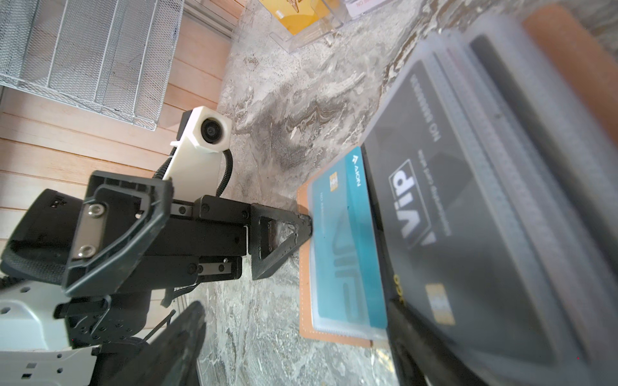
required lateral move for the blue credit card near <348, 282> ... right
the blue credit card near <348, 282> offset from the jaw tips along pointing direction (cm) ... 1.8
